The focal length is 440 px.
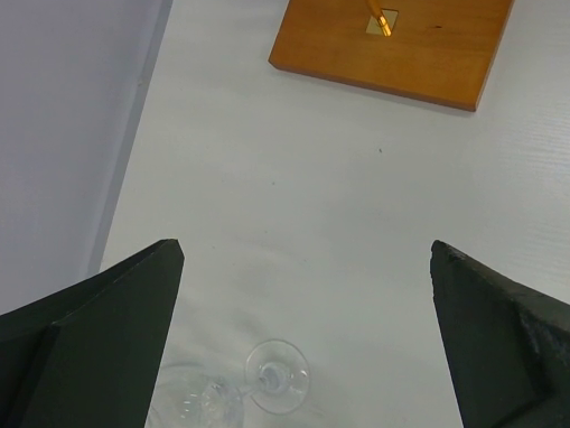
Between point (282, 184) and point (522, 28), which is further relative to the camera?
point (282, 184)

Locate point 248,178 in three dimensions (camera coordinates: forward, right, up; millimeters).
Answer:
(468, -39, 38)

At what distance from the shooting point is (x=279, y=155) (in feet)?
1.493

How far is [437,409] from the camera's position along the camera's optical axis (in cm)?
36.5

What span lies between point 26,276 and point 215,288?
0.222 m

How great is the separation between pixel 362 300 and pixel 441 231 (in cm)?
9.5

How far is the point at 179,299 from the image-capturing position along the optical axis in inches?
19.28

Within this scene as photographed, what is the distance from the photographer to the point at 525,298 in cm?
9.2

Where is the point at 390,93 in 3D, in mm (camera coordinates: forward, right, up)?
(406, 100, 114)

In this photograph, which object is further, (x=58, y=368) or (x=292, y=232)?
(x=292, y=232)

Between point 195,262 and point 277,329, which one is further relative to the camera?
point 195,262

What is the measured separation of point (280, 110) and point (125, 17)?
245 mm

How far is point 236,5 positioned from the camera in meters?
0.501

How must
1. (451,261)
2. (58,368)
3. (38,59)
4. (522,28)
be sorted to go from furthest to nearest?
(38,59), (522,28), (451,261), (58,368)

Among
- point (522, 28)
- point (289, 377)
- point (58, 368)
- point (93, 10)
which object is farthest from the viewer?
point (93, 10)

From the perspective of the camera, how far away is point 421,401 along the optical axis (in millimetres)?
371

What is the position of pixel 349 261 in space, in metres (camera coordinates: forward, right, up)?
(0.411, 0.061, -0.044)

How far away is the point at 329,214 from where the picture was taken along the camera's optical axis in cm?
42.5

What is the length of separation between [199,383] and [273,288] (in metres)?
0.131

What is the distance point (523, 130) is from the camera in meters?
0.358

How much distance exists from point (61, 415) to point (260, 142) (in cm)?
40.2

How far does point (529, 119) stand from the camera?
1.171ft

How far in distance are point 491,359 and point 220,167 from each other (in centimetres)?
41.4
